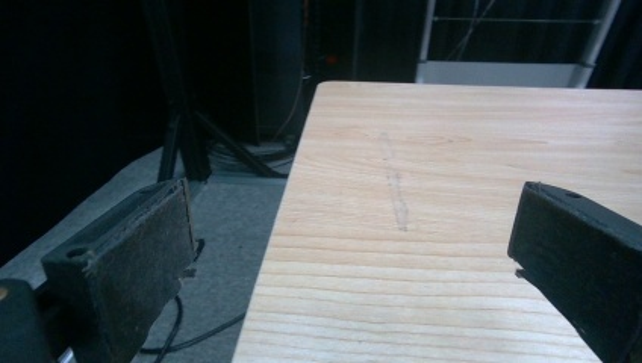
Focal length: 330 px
Give me the depth of the surface at 368,112. Roughly is fine. Say it as you would aloud.
thirty-eight centimetres
Estimate the distance between the camera and the surface at 350,217. Roughly is fine. Say it as you would aloud.
twenty-three centimetres
Could you estimate how far the surface at 190,123 is from the camera? Roughly is fine. Say it as you would aloud.
one hundred twelve centimetres
Tell me the distance between the camera and the surface at 112,152. Roughly is fine. Say it as you would aloud.
one hundred twenty-three centimetres
I need to know which of the surface at 112,123 and the surface at 208,345 is farther from the camera.
the surface at 112,123
I'd like the distance from the camera to the surface at 494,71. Roughly is fine. Say it as you would aloud.
one hundred seventeen centimetres
